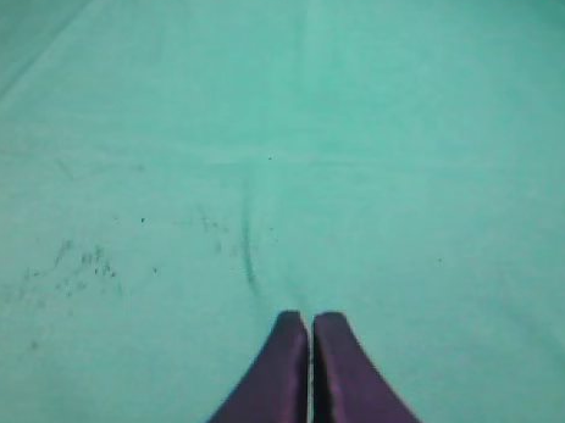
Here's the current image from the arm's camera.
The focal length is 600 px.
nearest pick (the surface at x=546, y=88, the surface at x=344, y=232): the surface at x=344, y=232
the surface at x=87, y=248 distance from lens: 34.9 centimeters
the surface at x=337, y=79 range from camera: 48.1 centimeters
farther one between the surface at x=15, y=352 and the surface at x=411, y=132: the surface at x=411, y=132
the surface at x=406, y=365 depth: 27.5 centimeters
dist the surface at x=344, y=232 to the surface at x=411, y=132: 11.5 centimeters
